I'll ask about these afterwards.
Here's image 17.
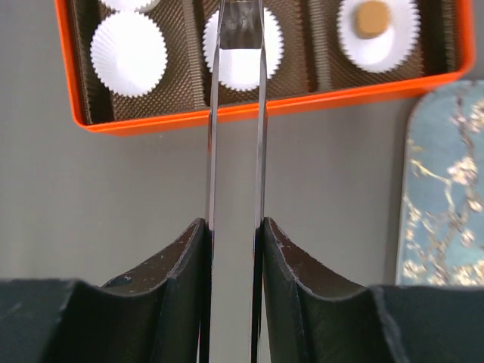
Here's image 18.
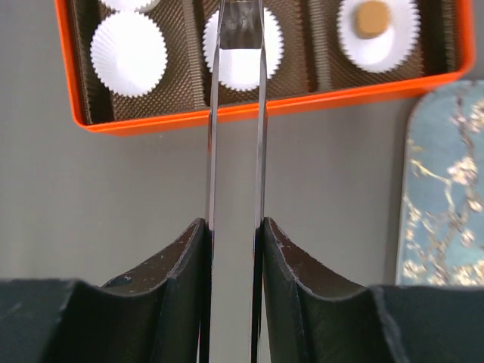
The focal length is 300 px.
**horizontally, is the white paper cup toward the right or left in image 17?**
left

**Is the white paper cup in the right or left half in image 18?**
left

